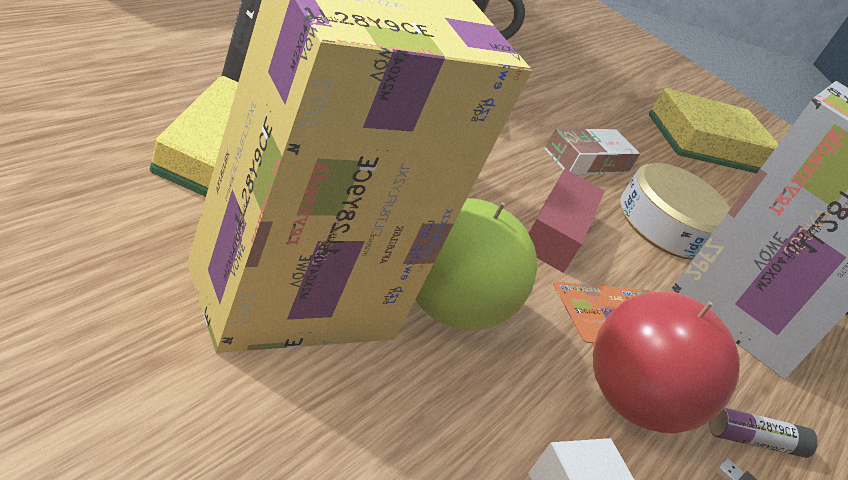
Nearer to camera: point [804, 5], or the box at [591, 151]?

The box at [591, 151].

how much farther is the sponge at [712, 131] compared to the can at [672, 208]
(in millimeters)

Around 158 mm.

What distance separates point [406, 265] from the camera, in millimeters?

Around 431 mm.

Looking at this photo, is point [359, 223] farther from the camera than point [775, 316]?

Nope.

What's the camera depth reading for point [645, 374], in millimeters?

Around 453 mm.

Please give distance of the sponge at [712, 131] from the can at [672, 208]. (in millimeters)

Around 195 mm.

